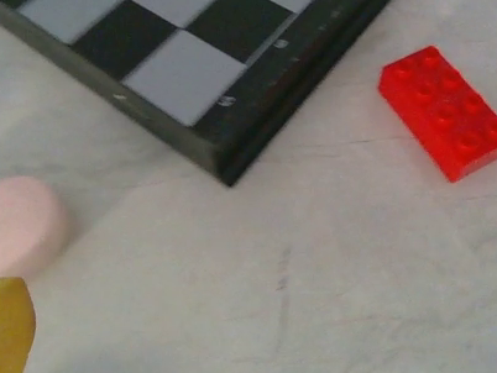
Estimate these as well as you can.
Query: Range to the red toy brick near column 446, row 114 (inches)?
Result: 8.9 inches.
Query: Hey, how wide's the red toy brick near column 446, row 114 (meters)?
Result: 0.035 meters.
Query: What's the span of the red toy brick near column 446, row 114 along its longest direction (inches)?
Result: 2.5 inches.
